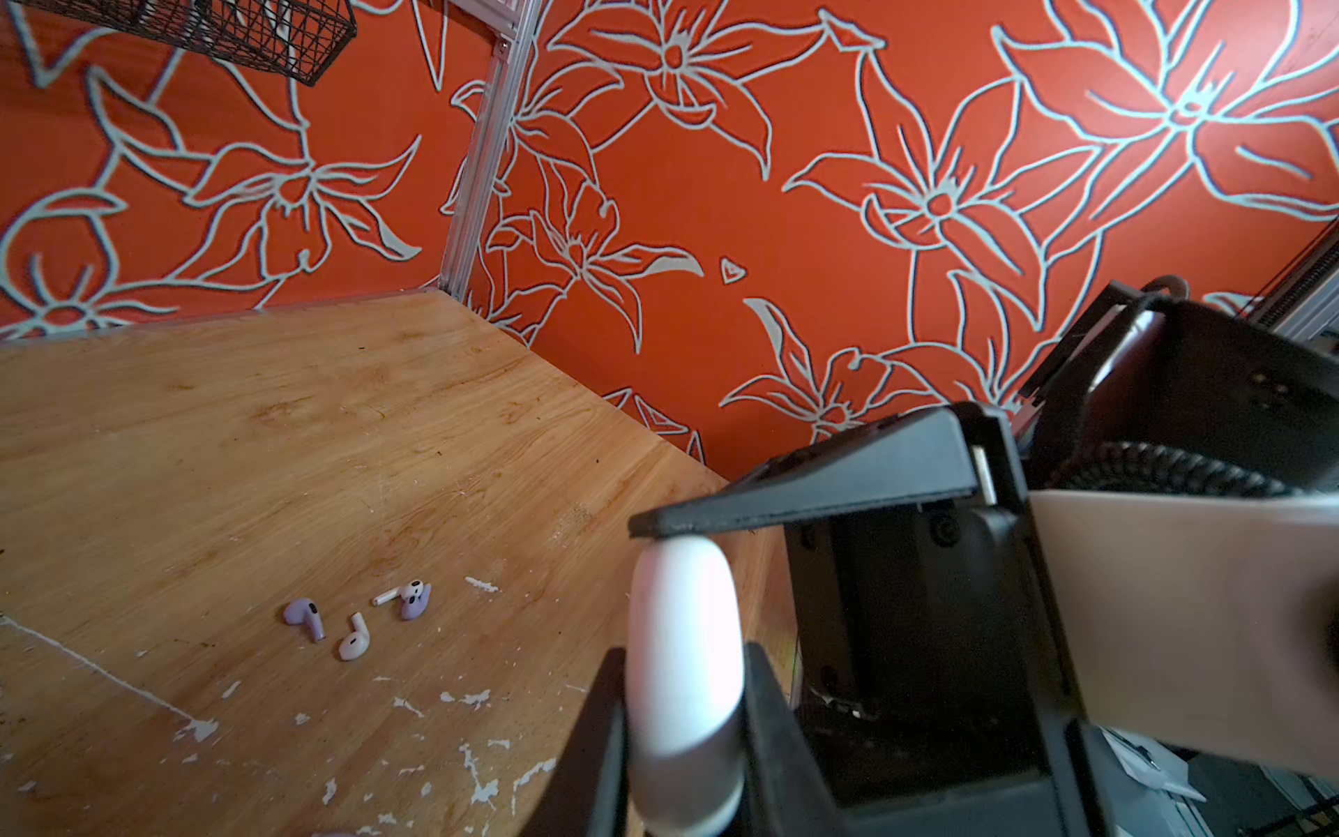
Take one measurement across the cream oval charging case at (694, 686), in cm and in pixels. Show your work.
True span ≈ 1.9 cm
Edges: (625, 687), (743, 686)
Span in the image = √((743 - 625)² + (687 - 686)²) = 118 px
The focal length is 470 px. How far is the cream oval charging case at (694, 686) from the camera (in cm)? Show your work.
Distance from the camera = focal length · true span / span in the image = 470 · 1.9 / 118 = 7.6 cm
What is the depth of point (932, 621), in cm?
12.3
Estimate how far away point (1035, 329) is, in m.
0.617
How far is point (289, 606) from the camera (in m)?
0.318
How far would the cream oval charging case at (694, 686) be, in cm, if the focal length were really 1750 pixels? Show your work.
Distance from the camera = focal length · true span / span in the image = 1750 · 1.9 / 118 = 28.2 cm
